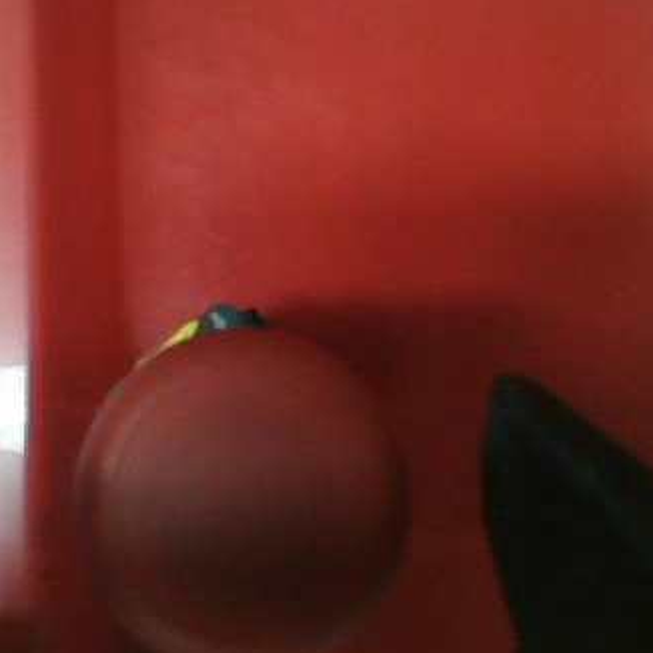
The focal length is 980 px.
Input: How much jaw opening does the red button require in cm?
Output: 3.8 cm
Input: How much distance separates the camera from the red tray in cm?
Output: 18.9 cm
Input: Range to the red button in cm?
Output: 10.8 cm
